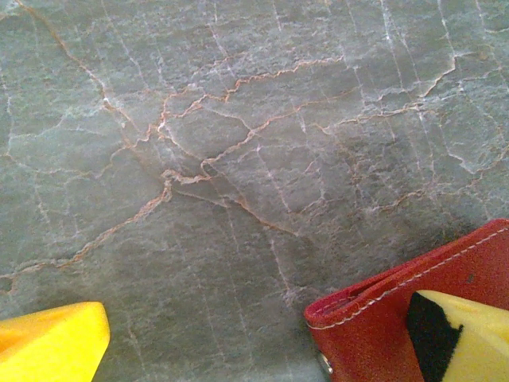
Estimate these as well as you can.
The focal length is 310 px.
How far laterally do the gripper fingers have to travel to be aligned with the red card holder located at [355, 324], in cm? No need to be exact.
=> It comes to 3 cm right.
